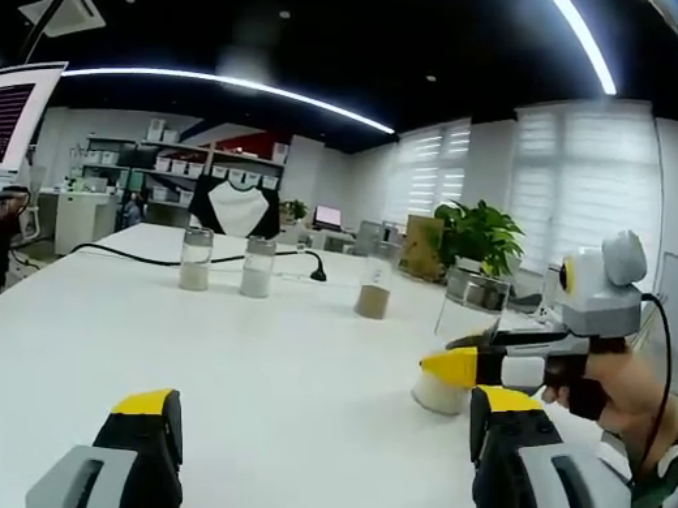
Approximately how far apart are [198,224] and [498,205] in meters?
2.67

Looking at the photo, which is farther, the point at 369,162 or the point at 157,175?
the point at 369,162

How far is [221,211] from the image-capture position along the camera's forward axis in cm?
118.3

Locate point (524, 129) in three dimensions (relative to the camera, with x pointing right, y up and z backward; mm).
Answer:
(1958, 1341, -2181)

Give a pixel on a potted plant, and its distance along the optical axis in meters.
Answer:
[477,239], 0.881 meters

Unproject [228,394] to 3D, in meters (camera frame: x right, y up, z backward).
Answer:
(-0.079, -0.100, -0.167)

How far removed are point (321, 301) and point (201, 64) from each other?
4010mm

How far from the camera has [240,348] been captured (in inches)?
9.43

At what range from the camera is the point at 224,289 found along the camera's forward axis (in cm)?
39.4

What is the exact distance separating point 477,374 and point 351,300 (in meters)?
0.36

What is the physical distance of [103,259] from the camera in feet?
1.17

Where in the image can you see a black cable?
(150, 261)

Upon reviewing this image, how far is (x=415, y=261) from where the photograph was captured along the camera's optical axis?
41.02 inches

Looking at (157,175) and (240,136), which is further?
(240,136)

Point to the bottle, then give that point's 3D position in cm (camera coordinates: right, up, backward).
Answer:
[437,394], at (8.3, -11.4, -19.5)

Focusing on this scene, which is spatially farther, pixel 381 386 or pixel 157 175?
pixel 157 175

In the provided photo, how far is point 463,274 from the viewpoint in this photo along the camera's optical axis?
0.20 m

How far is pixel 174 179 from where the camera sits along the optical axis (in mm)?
4100

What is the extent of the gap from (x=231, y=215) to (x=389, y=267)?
1009 millimetres

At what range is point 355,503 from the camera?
3.83 inches
